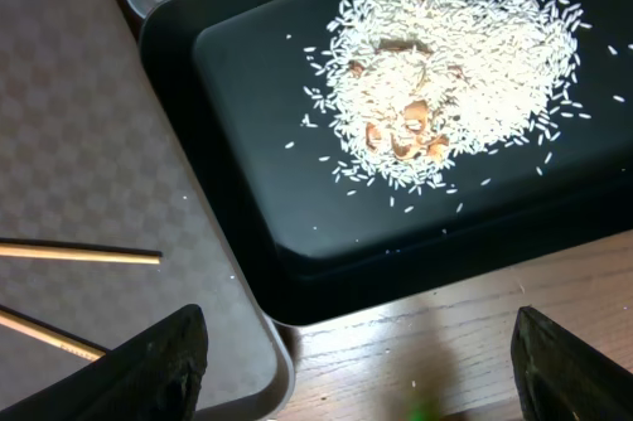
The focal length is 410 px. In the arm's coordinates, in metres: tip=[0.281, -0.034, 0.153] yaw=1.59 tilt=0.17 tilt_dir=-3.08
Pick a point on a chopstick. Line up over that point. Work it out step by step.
Chopstick: at (48, 252)
Going straight down, the gripper lands at: (358, 180)
Error right in the picture ≈ -0.210 m
Error up in the picture ≈ -0.052 m
Picture right, in the arm's axes = (cos(yaw), sin(yaw)) = (cos(1.59), sin(1.59)) = (-0.019, 1.000)
Picture up, in the arm's axes = (-sin(yaw), cos(yaw)) = (-1.000, -0.019)
Move = error right * picture right + error up * picture up = -0.210 * (-0.019, 1.000) + (-0.052) * (-1.000, -0.019) = (0.056, -0.209) m
Goal = tip + move = (0.281, -0.034) + (0.056, -0.209) = (0.337, -0.243) m
Distance to move = sqrt(0.056^2 + (-0.209)^2) = 0.216 m
Already lined up (within 0.02 m)? 0.216 >= 0.02, so no
